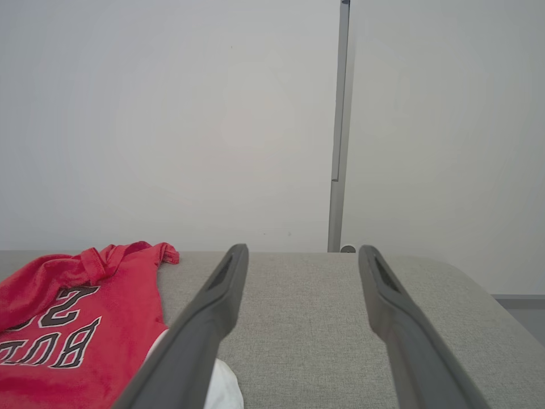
[request] depth from camera for the point at column 317, row 307
I need it in cm. No need to be exact.
[reply] The camera is 35 centimetres from the point at column 317, row 307.
[request] Please tell me the depth of the garment seen at column 51, row 329 as seen from the camera. I need it in cm. No need to be exact.
[reply] 32 centimetres or so.
[request] What's the depth of the point at column 288, row 249 in this frame in cm? No need to be exact.
[reply] The camera is 73 centimetres from the point at column 288, row 249.
[request] Is it the case that the point at column 272, row 209 is closer to the camera than the point at column 344, row 287? True or false?
[reply] False.
[request] Depth ordering question: the point at column 282, row 136 in front of the point at column 173, row 284 relative to the camera? True or false?
[reply] False.
[request] camera to the point at column 437, row 179 distance pls
I need it in cm. No need to be exact.
[reply] It's about 65 centimetres away.
[request] Kindly provide the distance between the point at column 272, row 209 and the garment seen at column 51, row 329. I need it in cm. No need to be exact.
[reply] The distance is about 46 centimetres.
